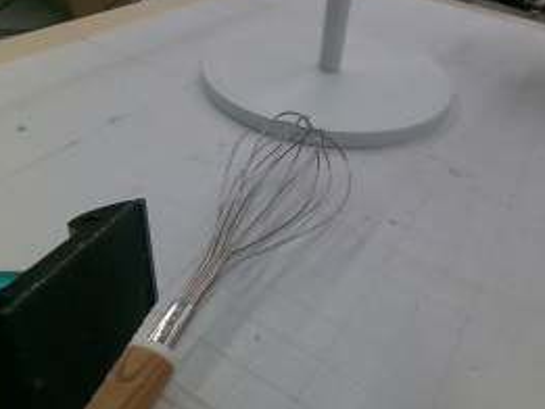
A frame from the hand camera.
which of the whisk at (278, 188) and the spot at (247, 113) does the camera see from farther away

The spot at (247, 113), by depth.

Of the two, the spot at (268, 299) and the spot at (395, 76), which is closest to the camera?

The spot at (268, 299) is closer.

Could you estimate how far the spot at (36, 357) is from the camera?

It's 6.4 cm away.

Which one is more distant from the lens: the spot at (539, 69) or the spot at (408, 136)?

The spot at (539, 69) sits farther back.

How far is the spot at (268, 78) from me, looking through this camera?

I'd say 36.2 cm.

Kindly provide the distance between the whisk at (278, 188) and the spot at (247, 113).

They're about 7.5 cm apart.

